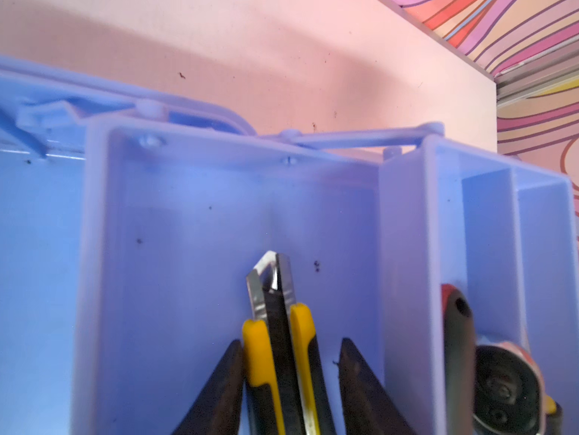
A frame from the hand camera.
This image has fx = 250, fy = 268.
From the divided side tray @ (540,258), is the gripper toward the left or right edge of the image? Left.
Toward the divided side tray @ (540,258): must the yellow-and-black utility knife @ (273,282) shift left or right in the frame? Right.
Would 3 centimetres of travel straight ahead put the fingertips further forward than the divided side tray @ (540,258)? No.
